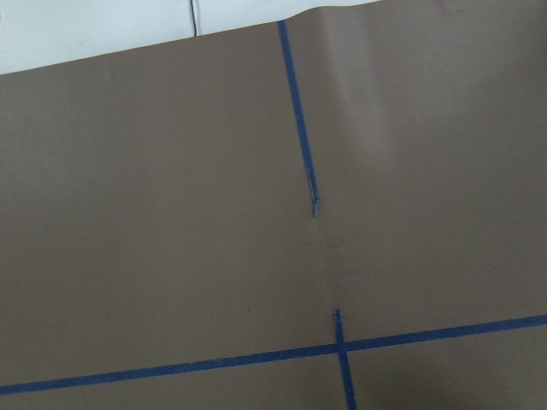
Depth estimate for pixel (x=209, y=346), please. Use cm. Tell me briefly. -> Seen from the camera, pixel (x=209, y=346) lies at a depth of 45.0cm.
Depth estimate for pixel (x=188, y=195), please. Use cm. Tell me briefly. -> Seen from the camera, pixel (x=188, y=195) lies at a depth of 48.1cm.
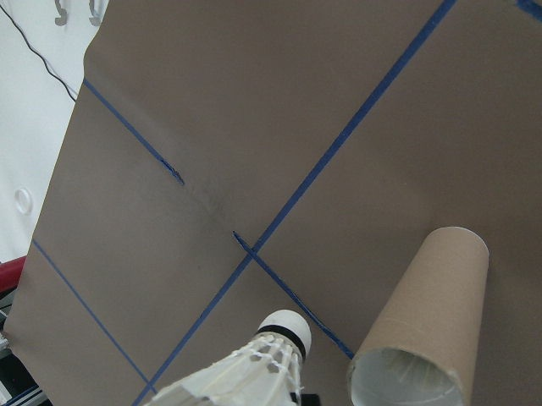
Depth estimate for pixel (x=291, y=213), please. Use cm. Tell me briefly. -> Seen from the camera, pixel (x=291, y=213) lies at a depth of 50.1cm.
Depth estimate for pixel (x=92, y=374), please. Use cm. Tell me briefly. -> Seen from the camera, pixel (x=92, y=374) lies at a depth of 86.4cm.
